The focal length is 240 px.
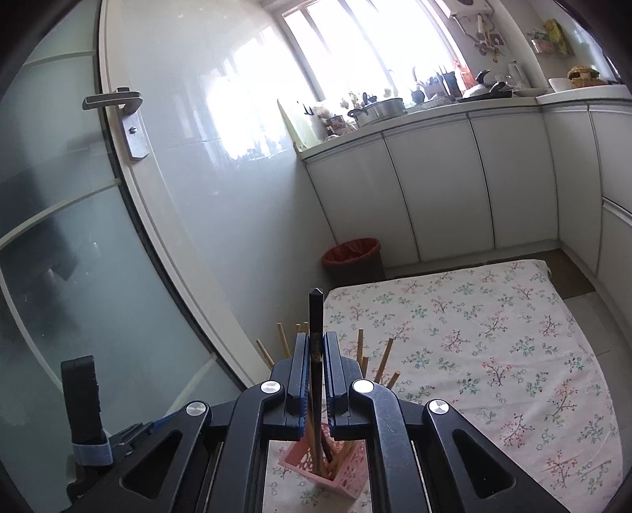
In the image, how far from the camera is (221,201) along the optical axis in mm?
626

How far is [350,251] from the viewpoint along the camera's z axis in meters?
1.14

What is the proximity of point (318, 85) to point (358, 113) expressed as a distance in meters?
0.81

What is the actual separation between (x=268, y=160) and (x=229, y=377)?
2.516ft

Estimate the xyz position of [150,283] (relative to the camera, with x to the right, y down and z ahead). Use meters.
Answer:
(-0.273, 0.009, 0.332)

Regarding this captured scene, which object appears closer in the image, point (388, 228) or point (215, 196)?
point (215, 196)

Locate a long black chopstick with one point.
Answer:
(316, 336)

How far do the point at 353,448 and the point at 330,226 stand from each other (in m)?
1.09

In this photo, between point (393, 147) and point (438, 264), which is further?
point (438, 264)

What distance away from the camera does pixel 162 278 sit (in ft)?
1.15

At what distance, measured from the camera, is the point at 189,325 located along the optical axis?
1.279 feet

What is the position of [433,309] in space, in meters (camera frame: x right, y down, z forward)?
(0.251, 0.068, 0.483)

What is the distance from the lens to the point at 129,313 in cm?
29.0

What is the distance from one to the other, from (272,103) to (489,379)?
4.093ft

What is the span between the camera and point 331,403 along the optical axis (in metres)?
0.07

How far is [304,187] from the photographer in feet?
3.45

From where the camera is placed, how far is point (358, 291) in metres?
0.67

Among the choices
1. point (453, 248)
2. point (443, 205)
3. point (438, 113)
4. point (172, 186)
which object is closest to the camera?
point (172, 186)
